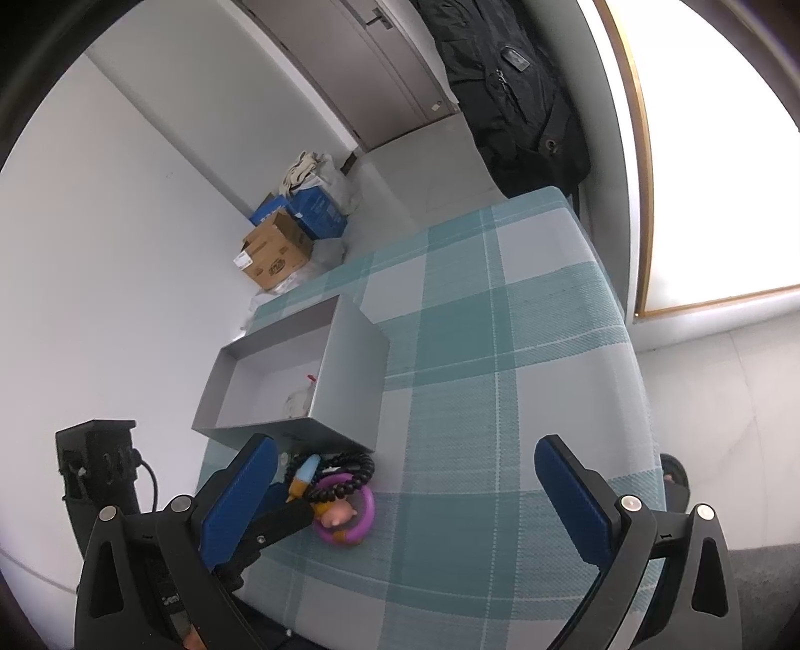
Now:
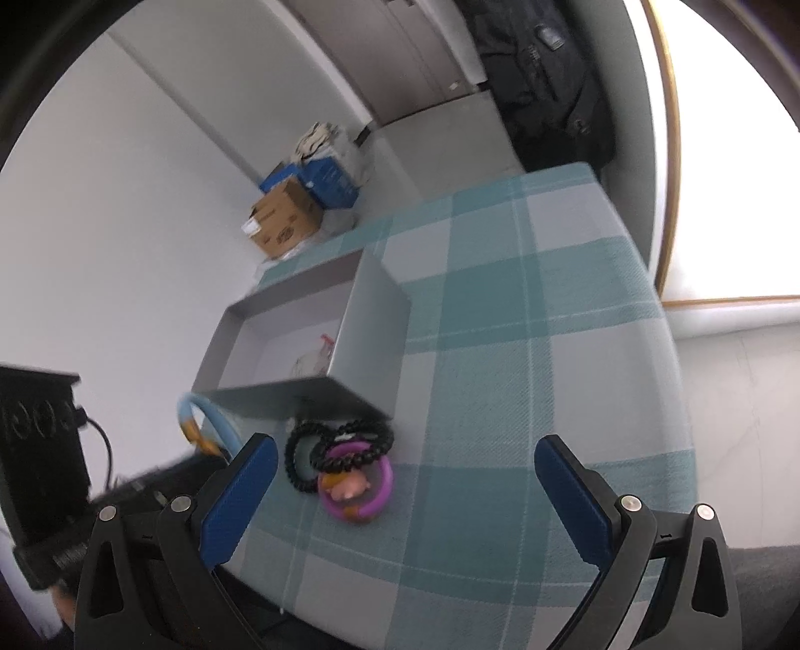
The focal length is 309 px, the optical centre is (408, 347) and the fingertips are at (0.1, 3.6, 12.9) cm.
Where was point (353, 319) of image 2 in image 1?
[332, 362]
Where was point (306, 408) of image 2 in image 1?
[297, 444]
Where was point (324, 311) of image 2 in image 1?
[312, 350]
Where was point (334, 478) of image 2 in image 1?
[322, 507]
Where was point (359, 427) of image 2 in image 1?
[345, 460]
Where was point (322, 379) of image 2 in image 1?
[307, 420]
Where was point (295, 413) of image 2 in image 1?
[287, 448]
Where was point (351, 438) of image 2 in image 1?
[336, 470]
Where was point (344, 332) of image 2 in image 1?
[323, 376]
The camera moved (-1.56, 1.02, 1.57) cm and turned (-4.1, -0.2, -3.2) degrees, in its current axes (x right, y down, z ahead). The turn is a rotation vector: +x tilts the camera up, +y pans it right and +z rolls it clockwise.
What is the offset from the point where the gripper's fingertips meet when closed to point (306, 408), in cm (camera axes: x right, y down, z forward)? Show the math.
In image 1: (297, 444)
Lens distortion: too large to triangulate
Depth ≈ 19.7 cm
Right of the camera ≈ -6.8 cm
Down from the camera ≈ 4.1 cm
Offset = (right, down, depth) - fingertips = (-6.8, 4.1, 19.7) - (0.1, 3.6, 12.9) = (-6.9, 0.5, 6.8) cm
Would the fingertips close on that exact spot? no
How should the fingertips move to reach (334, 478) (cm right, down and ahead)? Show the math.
In image 1: (322, 507)
Lens distortion: too large to triangulate
Depth ≈ 15.9 cm
Right of the camera ≈ -4.1 cm
Down from the camera ≈ 7.3 cm
Offset = (right, down, depth) - fingertips = (-4.1, 7.3, 15.9) - (0.1, 3.6, 12.9) = (-4.2, 3.7, 3.0) cm
Would the fingertips close on that exact spot? no
